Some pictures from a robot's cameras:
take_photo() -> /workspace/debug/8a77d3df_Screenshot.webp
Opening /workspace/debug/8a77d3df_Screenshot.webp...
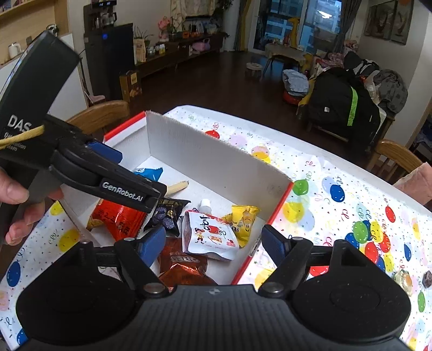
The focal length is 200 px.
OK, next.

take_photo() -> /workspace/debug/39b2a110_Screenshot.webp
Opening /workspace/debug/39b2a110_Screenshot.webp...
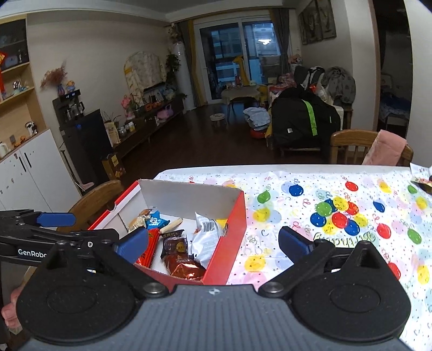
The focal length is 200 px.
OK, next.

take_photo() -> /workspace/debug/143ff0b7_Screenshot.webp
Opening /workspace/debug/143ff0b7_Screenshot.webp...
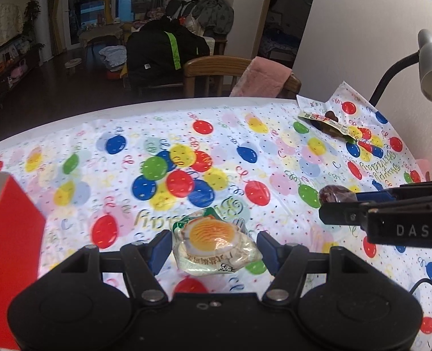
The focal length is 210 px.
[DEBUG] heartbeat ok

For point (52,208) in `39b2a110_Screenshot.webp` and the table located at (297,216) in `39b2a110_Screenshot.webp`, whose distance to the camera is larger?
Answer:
Point (52,208) in `39b2a110_Screenshot.webp`
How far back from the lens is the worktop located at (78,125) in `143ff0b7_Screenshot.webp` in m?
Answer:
0.4m
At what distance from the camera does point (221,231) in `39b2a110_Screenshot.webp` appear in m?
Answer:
0.4m
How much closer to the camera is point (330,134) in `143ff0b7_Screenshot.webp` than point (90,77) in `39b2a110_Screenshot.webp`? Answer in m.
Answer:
1.6m
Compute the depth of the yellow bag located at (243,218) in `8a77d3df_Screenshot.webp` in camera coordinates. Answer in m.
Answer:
0.3m
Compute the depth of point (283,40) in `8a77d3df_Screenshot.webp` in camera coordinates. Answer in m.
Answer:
3.3m
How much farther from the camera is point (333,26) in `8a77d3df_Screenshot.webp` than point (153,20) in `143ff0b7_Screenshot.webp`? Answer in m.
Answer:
1.2m
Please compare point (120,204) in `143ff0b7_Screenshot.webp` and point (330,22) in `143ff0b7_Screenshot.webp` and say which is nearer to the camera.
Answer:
Point (120,204) in `143ff0b7_Screenshot.webp`
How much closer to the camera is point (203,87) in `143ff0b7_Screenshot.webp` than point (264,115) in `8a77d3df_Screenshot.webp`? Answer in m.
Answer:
1.2m
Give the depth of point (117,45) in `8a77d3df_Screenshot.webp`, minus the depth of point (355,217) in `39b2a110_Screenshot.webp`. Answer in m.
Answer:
1.2m
